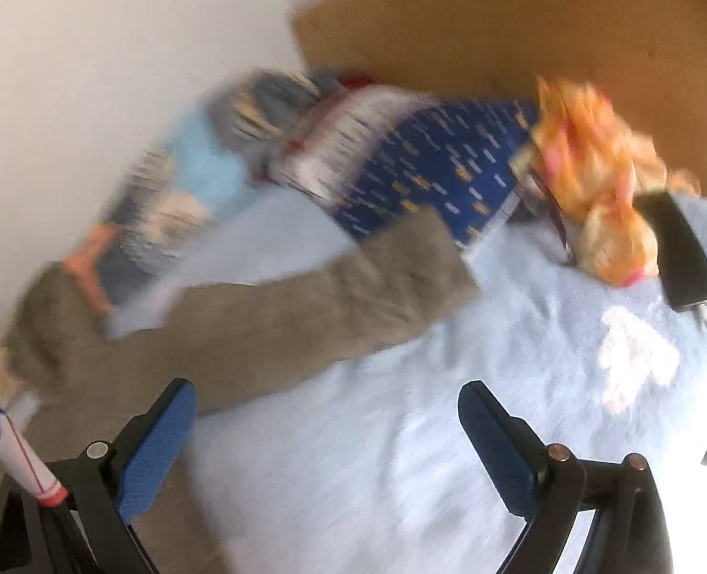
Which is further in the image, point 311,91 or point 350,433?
point 311,91

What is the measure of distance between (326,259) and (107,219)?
66.7 centimetres

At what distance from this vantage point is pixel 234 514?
0.712 feet

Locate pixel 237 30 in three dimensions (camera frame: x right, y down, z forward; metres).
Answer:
(-0.385, -0.907, 0.820)

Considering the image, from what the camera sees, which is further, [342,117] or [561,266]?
[342,117]

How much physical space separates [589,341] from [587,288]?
0.06 m

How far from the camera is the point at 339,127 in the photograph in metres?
0.60

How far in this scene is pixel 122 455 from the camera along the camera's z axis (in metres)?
0.06

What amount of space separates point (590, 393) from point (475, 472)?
0.364 feet

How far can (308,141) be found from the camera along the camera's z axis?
648 millimetres

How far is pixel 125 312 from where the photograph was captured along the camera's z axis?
56.1 cm

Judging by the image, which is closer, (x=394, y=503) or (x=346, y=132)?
(x=394, y=503)

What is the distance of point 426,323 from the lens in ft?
0.99

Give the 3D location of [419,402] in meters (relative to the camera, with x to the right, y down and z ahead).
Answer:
(0.056, 0.096, 0.254)

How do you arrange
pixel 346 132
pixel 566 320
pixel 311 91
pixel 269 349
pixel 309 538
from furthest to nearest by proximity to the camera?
1. pixel 311 91
2. pixel 346 132
3. pixel 269 349
4. pixel 566 320
5. pixel 309 538

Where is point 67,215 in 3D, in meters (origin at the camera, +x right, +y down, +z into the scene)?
(-1.016, -0.264, 0.802)

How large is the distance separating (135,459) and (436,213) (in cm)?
33.9

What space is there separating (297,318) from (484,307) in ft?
0.63

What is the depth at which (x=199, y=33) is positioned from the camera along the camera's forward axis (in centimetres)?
76.1

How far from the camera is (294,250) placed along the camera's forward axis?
48.8cm

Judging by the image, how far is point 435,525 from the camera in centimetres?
17.8

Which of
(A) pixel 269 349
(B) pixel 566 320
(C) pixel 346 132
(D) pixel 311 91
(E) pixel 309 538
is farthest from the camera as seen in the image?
(D) pixel 311 91

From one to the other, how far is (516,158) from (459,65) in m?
0.33
